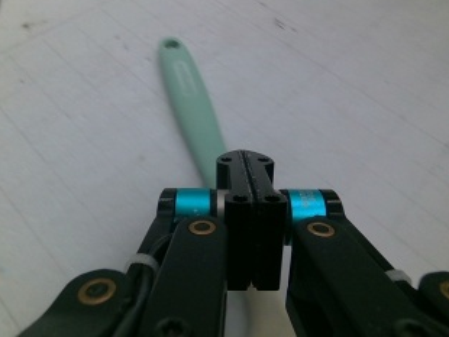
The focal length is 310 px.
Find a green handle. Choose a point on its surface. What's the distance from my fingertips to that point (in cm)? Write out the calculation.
Where the fingertips would meet: pixel (240, 181), depth: about 11.2 cm
Green handle: pixel (189, 97), depth: about 15.1 cm
Forward = object depth - fingertip depth = 15.1 - 11.2 = 3.9 cm
Right of the fingertips: about -2.1 cm
Down from the fingertips: about -3.8 cm
Distance = sqrt(forward^2 + right^2 + down^2) = sqrt(3.9^2 + (-2.1)^2 + (-3.8)^2) = 5.8 cm
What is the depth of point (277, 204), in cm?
7.2
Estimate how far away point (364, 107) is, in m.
0.159
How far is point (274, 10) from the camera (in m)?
0.195
